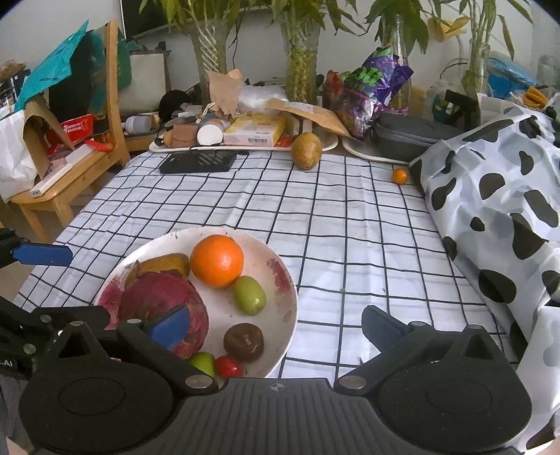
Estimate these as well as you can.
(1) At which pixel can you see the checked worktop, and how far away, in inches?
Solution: (315, 224), 13.0 in
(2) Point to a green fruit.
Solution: (249, 295)
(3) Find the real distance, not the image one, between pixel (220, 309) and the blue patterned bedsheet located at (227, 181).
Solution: This image doesn't seem to have a blue patterned bedsheet in it.
